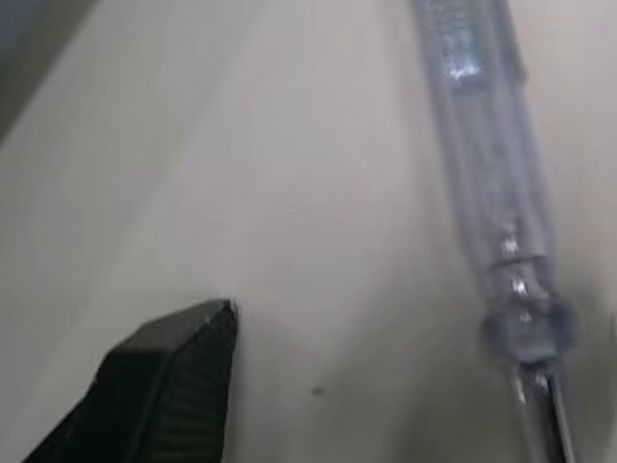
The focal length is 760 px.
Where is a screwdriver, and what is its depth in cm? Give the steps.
Location: (476, 86)
Opposite edges: (484, 320), (565, 303)
Span in the image = sqrt((565 - 484)^2 + (320 - 303)^2) = 83 px
Physical span ≈ 1.1 cm
Depth = focal length * physical span / span in the image = 760 * 1.1 / 83 = 10.1 cm
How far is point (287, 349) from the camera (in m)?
0.10
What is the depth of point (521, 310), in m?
0.10
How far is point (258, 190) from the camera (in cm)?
10.6
